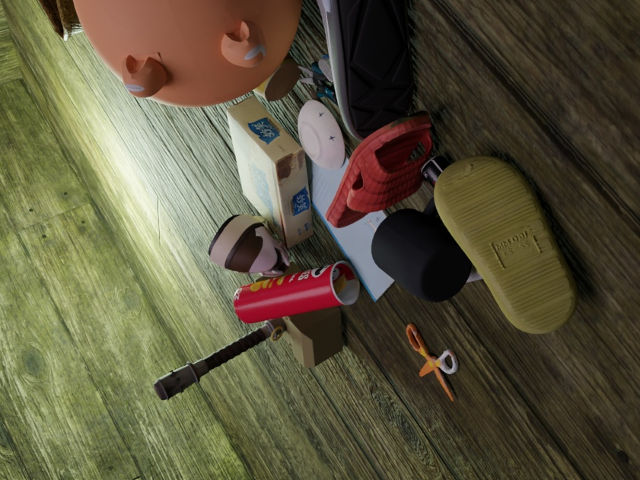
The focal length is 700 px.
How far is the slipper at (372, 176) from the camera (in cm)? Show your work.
Edge pixels: (426, 112), (331, 225)
Actual size parallel to the image plane: about 17.2 cm
Size in pixels = sqrt((426 - 331)^2 + (225 - 112)^2) = 148 px
Depth = focal length * actual size / size in pixels = 700 * 17.2 / 148 = 81.4 cm
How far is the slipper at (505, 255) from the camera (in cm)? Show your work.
Edge pixels: (457, 161), (565, 323)
Actual size parallel to the image plane: about 19.6 cm
Size in pixels = sqrt((565 - 457)^2 + (323 - 161)^2) = 195 px
Depth = focal length * actual size / size in pixels = 700 * 19.6 / 195 = 70.4 cm
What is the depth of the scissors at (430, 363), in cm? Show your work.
Edge pixels: (407, 324), (452, 401)
Actual size parallel to the image plane: about 12.8 cm
Size in pixels = sqrt((452 - 407)^2 + (401 - 324)^2) = 89 px
Depth = focal length * actual size / size in pixels = 700 * 12.8 / 89 = 100.7 cm
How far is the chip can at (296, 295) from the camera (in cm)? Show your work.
Edge pixels: (234, 309), (359, 280)
Actual size parallel to the image plane: about 21.1 cm
Size in pixels = sqrt((359 - 234)^2 + (309 - 280)^2) = 128 px
Depth = focal length * actual size / size in pixels = 700 * 21.1 / 128 = 115.4 cm
